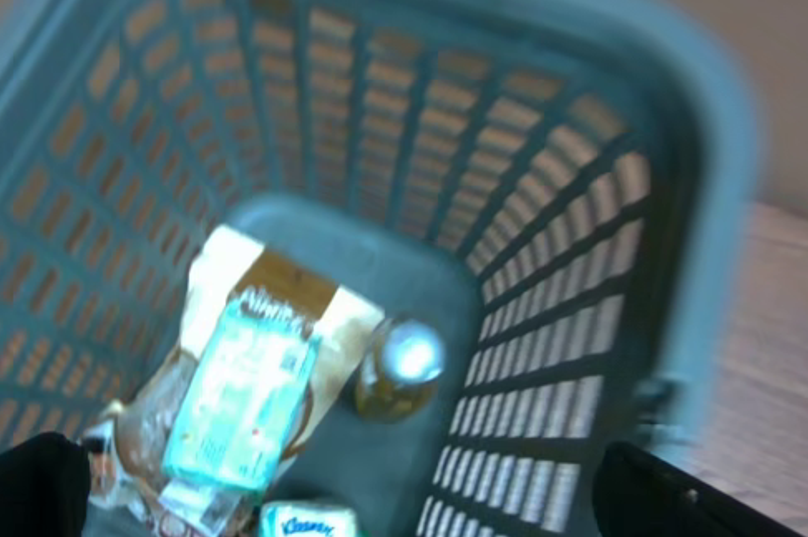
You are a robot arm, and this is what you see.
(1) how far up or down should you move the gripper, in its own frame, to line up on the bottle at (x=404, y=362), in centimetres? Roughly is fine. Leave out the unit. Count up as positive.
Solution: -8
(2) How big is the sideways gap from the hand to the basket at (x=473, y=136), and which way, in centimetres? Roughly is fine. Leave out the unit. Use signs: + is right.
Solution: +8
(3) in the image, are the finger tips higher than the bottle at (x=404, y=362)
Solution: No
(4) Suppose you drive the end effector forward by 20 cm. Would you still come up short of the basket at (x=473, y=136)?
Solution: Yes
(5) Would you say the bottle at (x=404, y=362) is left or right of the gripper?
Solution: right
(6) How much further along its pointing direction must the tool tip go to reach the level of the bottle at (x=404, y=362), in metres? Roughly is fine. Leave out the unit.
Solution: 0.15
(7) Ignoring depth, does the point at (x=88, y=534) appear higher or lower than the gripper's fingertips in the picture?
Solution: Lower
